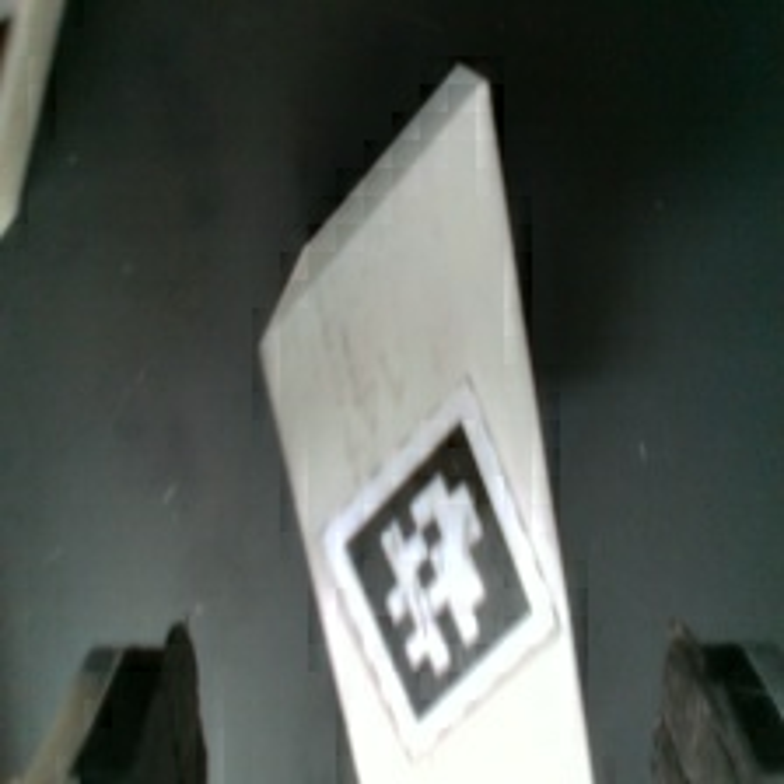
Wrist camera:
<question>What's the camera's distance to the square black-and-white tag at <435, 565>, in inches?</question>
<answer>3.1 inches</answer>
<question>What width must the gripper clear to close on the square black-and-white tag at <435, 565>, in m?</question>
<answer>0.026 metres</answer>
